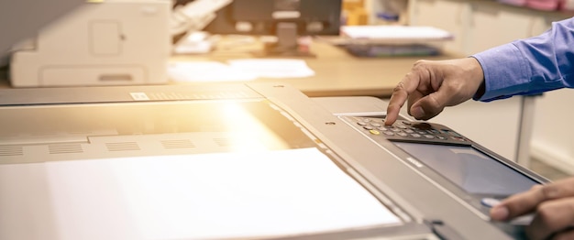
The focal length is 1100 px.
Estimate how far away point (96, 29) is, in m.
2.224
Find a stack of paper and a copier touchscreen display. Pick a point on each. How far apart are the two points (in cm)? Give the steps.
Stack of paper: at (393, 40), depth ≈ 269.6 cm
Copier touchscreen display: at (469, 168), depth ≈ 142.5 cm
Offset across the image ≈ 25.8 cm
Depth offset = 269.6 - 142.5 = 127.1 cm
Total distance = √(offset across the image² + depth offset²) = √(25.8² + 127.1²) = 129.7 cm
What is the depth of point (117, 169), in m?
1.389
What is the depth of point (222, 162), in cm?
142.2
